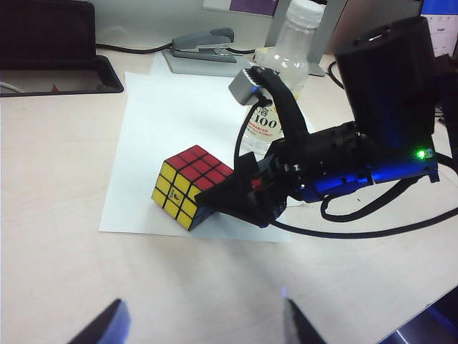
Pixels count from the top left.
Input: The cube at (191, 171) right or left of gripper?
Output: left
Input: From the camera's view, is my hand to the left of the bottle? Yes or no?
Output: yes
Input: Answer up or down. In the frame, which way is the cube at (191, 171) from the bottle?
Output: down
